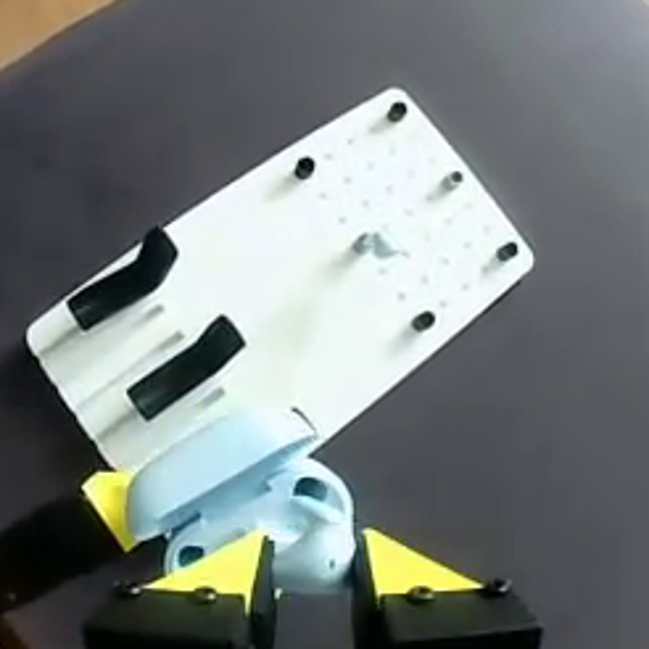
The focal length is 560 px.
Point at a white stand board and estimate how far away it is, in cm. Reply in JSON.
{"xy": [325, 262], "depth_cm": 33.8}
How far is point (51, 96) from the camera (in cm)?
32.5
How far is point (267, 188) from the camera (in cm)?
33.7
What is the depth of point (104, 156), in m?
0.33
